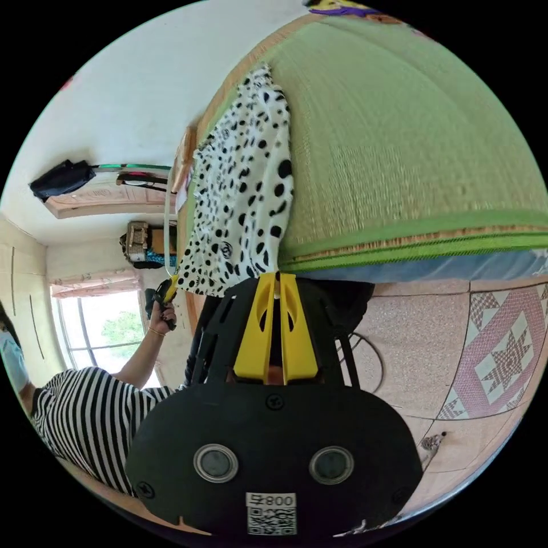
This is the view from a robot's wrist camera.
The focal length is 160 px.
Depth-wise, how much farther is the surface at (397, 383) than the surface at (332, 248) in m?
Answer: Measured from the camera, the surface at (397, 383) sits behind the surface at (332, 248) by 0.350 m.
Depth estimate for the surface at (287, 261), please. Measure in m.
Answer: Relative to the camera, the surface at (287, 261) sits at a depth of 0.218 m.
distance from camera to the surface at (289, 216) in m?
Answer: In camera coordinates, the surface at (289, 216) has a depth of 0.210 m.
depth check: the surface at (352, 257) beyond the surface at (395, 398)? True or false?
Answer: False
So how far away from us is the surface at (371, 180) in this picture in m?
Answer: From the lens, the surface at (371, 180) is about 0.125 m away.
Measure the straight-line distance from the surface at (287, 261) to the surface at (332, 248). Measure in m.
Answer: Between the surface at (287, 261) and the surface at (332, 248), the distance is 0.070 m.
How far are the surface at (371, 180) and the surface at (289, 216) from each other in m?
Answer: The Euclidean distance from the surface at (371, 180) to the surface at (289, 216) measures 0.116 m.
